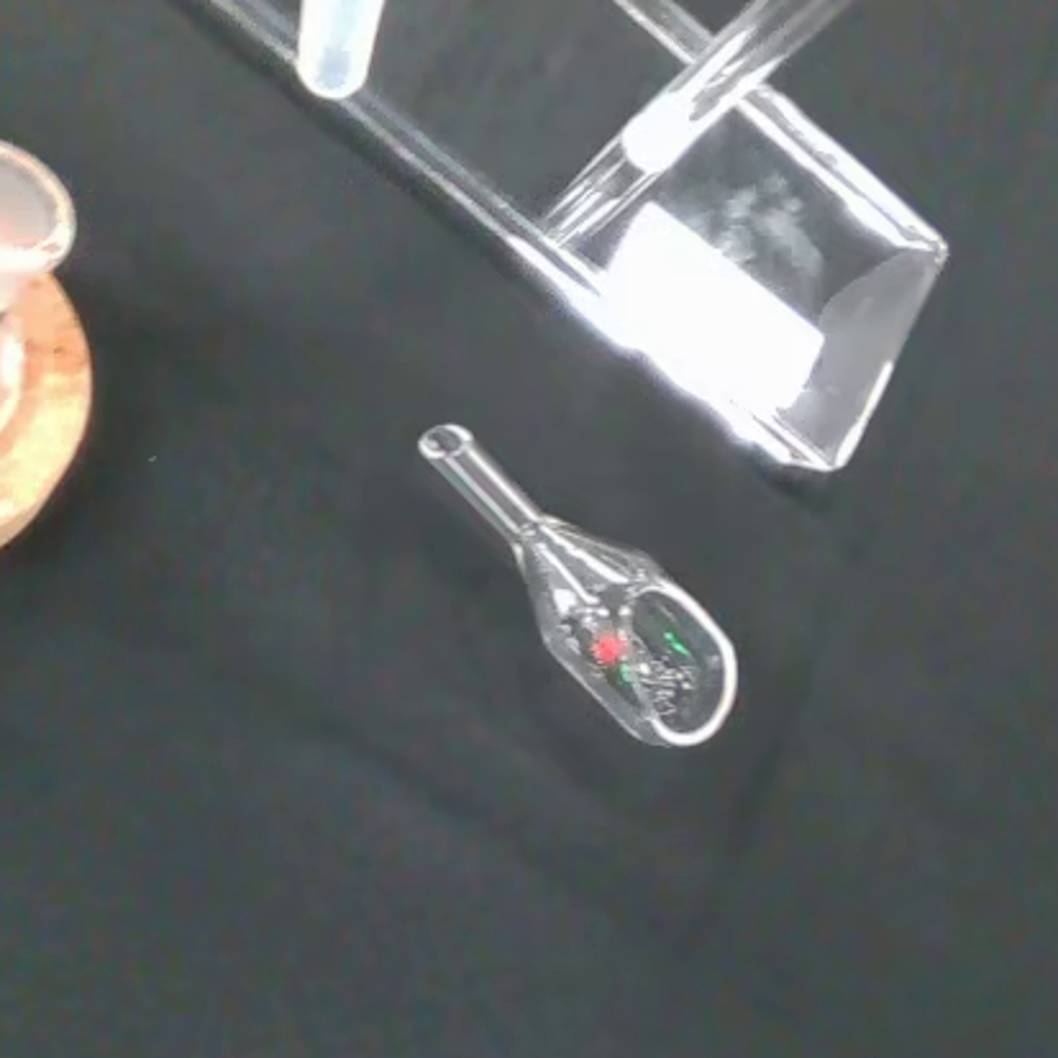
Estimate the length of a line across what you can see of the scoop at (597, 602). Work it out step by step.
True size ≈ 10.9 cm
Edges: (426, 431), (721, 726)
Size in pixels = sqrt((721 - 426)^2 + (726 - 431)^2) = 417 px
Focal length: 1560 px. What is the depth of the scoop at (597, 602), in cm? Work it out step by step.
Distance from the camera = focal length * true size / size in pixels = 1560 * 10.9 / 417 = 40.8 cm
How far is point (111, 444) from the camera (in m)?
0.372
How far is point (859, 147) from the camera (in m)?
0.501
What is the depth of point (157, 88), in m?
0.398
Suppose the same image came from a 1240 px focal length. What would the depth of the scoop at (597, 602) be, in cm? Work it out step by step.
Distance from the camera = focal length * true size / size in pixels = 1240 * 10.9 / 417 = 32.4 cm
